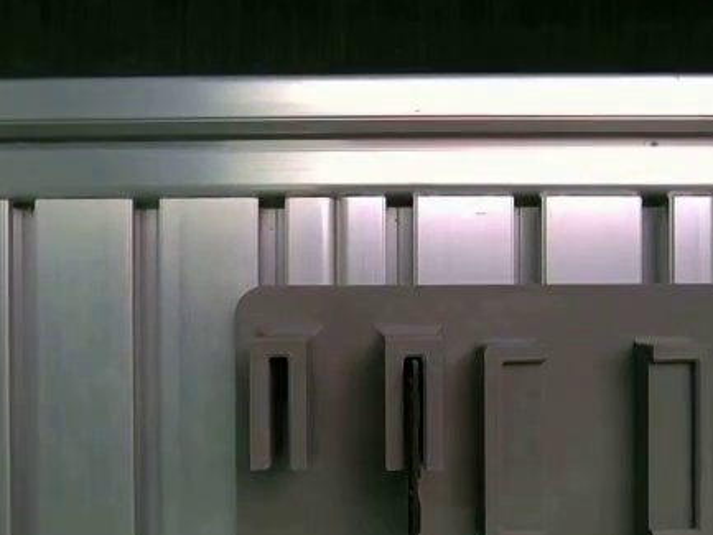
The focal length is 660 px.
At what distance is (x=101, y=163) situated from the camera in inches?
7.99

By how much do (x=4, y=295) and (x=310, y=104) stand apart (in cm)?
11.2

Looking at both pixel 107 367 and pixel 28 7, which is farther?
pixel 28 7

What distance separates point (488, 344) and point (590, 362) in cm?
3.2

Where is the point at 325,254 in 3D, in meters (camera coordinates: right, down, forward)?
(-0.010, -0.004, 0.202)

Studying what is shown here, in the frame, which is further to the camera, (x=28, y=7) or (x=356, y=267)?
(x=28, y=7)

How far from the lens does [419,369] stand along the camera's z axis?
17.4 centimetres

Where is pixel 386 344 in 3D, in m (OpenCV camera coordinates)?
(0.008, 0.021, 0.174)

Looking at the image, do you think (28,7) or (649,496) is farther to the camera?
(28,7)

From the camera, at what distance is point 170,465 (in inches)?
7.80

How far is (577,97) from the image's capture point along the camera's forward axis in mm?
203

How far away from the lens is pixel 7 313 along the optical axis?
0.662 ft

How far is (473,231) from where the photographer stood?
20.2 cm

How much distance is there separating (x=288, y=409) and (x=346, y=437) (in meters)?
0.029

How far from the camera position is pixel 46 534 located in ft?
0.652

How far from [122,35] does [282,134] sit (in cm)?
96.1

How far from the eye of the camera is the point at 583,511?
192 millimetres

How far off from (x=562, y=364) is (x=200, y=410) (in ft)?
0.363

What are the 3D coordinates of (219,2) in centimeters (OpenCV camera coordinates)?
(-21.3, -41.2, 103.5)

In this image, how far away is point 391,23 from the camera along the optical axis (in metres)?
1.030
